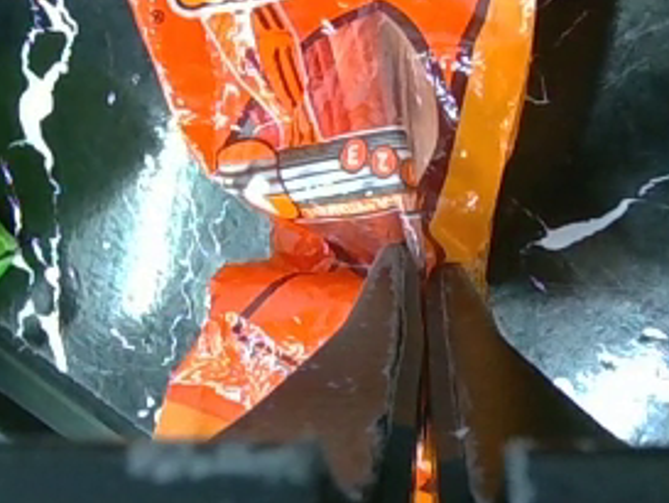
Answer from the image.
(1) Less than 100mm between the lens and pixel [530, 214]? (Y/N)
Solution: N
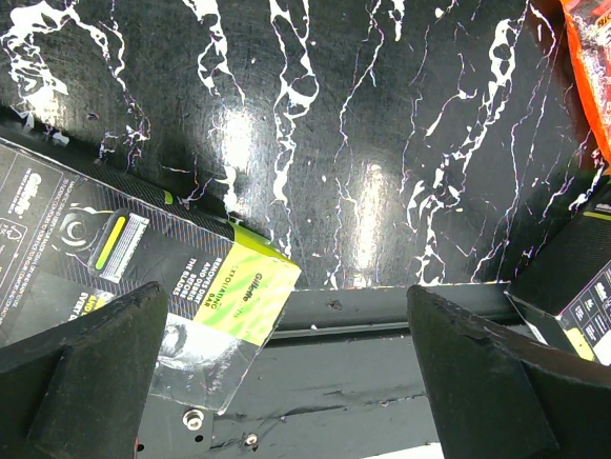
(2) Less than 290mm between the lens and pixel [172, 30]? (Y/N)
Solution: Y
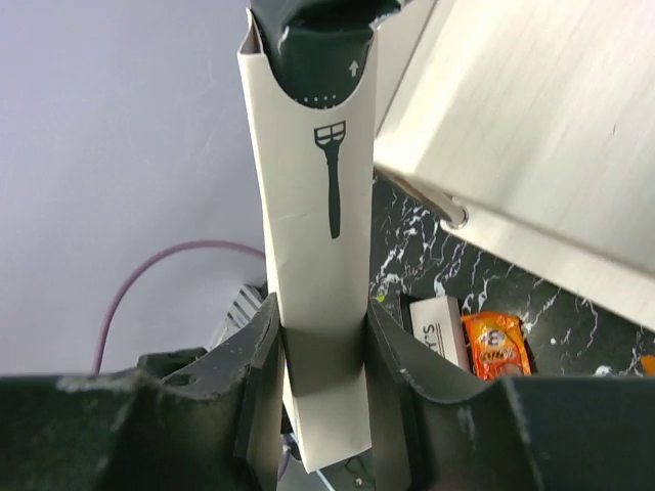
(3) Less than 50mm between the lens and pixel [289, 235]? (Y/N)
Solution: N
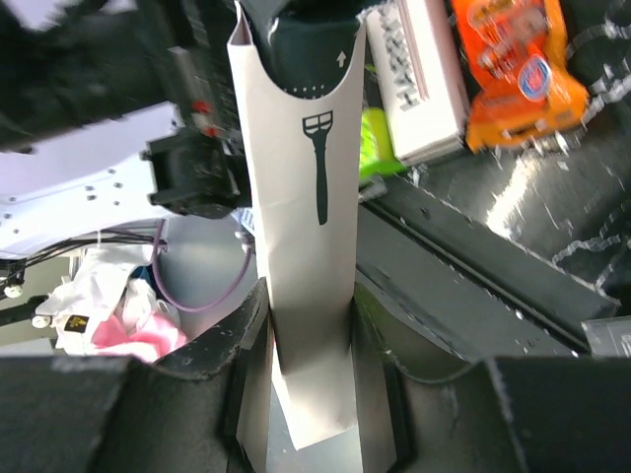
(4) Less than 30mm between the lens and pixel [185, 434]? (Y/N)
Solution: N
